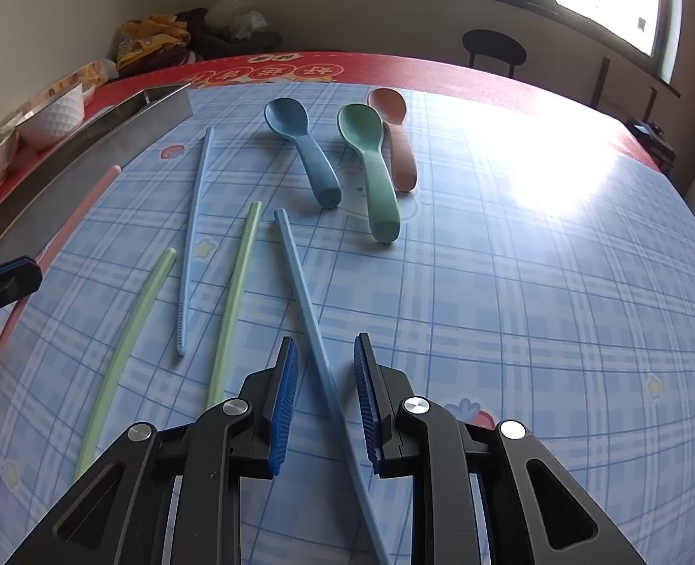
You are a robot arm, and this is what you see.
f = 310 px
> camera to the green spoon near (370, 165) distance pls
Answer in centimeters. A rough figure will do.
18 cm
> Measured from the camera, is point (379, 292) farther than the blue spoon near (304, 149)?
No
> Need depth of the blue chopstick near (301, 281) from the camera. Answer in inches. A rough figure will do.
6 in
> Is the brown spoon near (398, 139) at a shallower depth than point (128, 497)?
No
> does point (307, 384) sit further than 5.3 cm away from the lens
Yes
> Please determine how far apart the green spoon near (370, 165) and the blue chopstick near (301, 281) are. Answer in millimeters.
86 mm
